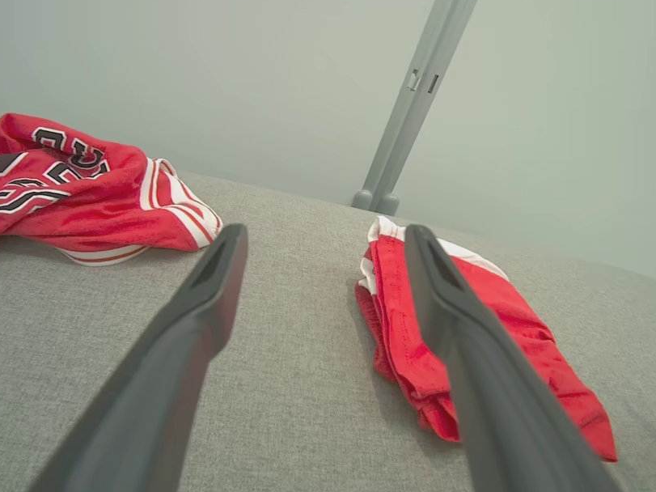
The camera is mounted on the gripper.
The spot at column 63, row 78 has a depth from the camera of 0.573 m.
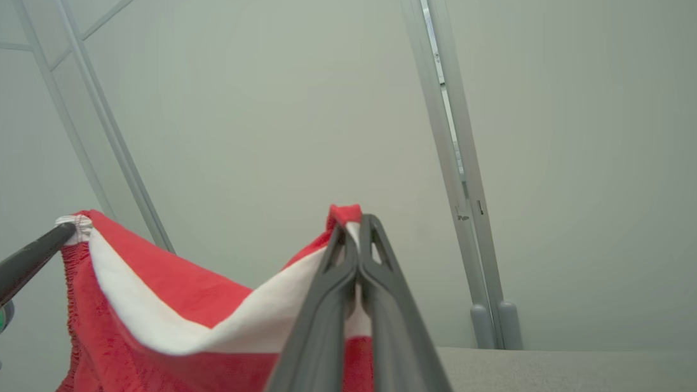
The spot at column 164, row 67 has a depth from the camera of 0.847 m.
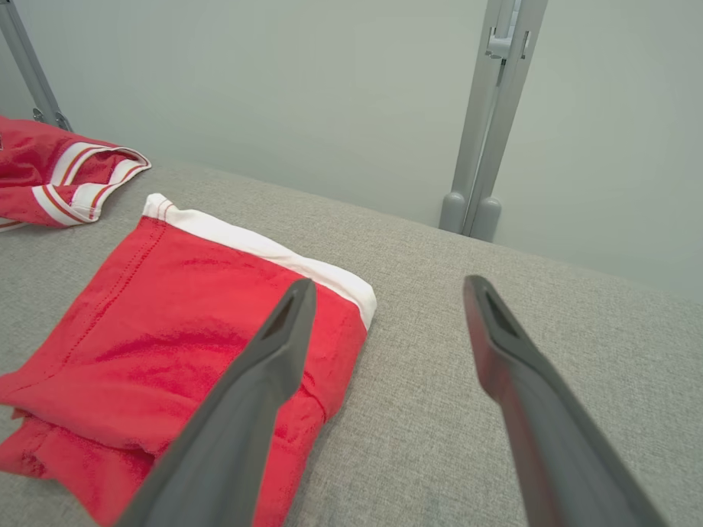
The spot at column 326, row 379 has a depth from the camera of 0.193 m.
